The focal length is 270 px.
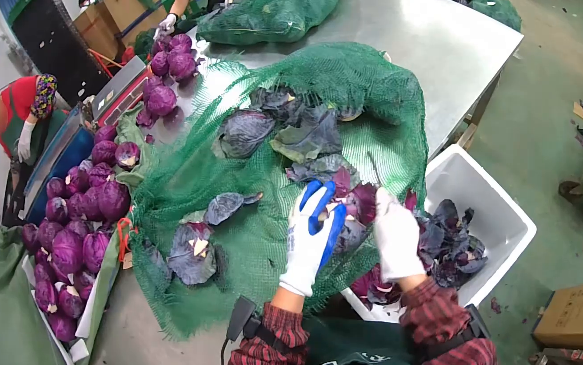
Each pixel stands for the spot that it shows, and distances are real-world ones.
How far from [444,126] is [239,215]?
53.1 centimetres

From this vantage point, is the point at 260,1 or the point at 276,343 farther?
the point at 260,1

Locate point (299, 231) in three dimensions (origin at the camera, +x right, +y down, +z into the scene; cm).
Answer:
(1.1, 7.3, 40.4)

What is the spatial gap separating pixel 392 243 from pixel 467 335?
184 millimetres

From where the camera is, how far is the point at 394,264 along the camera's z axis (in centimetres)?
35.9

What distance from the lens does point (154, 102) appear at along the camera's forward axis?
0.816m

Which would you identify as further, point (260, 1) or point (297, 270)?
point (260, 1)

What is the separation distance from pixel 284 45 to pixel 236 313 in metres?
0.864

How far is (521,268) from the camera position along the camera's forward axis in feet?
3.230

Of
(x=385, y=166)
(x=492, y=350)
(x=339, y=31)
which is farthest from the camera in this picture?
(x=339, y=31)

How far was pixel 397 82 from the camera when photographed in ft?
1.682

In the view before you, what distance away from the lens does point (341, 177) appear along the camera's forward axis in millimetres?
499

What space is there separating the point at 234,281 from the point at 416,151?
0.459 m

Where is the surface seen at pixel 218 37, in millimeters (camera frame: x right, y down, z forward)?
(-319, -561, 948)

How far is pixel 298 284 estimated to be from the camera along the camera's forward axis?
1.253 feet

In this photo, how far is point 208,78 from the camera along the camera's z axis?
944 mm

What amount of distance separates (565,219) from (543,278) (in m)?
0.437

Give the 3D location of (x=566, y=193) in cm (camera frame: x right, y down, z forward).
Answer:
(160.3, 4.7, 99.7)

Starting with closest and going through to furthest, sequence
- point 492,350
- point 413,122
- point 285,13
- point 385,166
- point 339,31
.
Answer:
point 492,350 < point 413,122 < point 385,166 < point 285,13 < point 339,31

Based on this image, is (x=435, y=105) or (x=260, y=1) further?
(x=260, y=1)

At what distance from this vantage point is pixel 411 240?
390 mm

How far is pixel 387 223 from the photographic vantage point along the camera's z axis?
0.391 metres

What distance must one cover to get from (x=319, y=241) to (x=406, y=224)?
0.141 meters
